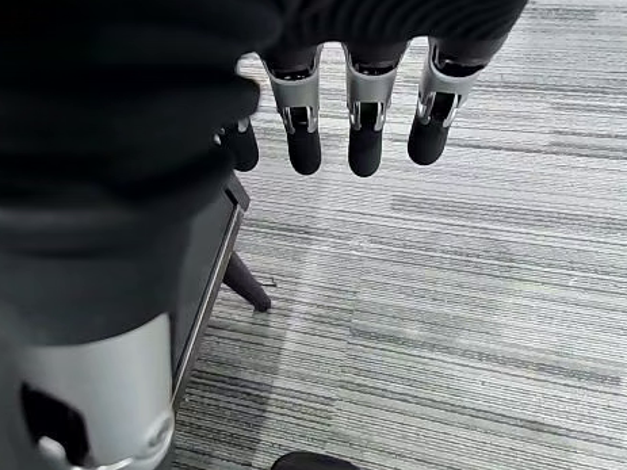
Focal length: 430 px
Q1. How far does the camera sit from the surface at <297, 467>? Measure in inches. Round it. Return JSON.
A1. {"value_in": 19}

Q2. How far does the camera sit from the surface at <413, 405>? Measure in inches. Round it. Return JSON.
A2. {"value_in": 21}

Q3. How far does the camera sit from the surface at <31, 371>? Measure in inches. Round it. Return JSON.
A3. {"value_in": 3}

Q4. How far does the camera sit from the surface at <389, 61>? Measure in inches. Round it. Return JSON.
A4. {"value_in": 5}

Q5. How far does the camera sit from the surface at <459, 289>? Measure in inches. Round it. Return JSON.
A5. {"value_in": 23}

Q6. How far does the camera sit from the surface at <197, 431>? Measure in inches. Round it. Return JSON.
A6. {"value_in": 22}

